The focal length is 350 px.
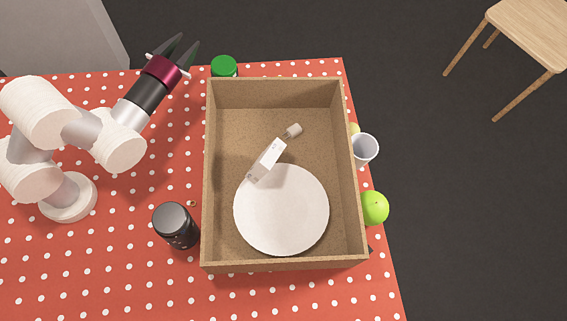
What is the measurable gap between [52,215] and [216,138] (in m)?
0.37

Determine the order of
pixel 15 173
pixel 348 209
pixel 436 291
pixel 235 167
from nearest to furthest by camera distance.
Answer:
pixel 15 173, pixel 348 209, pixel 235 167, pixel 436 291

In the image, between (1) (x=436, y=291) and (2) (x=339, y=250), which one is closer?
(2) (x=339, y=250)

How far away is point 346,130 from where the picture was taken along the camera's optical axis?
74.2cm

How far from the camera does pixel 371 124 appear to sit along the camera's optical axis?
1.92 metres

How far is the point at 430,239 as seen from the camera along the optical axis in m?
1.68

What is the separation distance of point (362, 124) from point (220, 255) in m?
1.37

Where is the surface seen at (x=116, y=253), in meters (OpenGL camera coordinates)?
(-0.341, -0.191, -0.720)

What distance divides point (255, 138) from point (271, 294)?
35.5 cm

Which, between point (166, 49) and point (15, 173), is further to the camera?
point (166, 49)

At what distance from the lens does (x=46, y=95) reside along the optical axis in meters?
0.53

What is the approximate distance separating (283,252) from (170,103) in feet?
1.50

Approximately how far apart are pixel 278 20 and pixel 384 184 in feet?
3.93

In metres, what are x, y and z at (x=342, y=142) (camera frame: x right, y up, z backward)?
(0.129, 0.041, -0.778)

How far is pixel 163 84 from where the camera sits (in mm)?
654

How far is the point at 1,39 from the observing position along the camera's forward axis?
5.146 feet

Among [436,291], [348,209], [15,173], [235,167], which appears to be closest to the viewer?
[15,173]

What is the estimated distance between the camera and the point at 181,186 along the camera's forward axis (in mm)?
788

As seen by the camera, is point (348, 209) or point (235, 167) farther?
point (235, 167)

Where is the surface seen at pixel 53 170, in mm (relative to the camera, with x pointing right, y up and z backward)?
(-390, -18, -597)

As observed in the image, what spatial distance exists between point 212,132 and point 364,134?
0.34 m

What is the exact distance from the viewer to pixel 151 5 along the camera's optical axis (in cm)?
216.6

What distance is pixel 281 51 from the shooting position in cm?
208.3
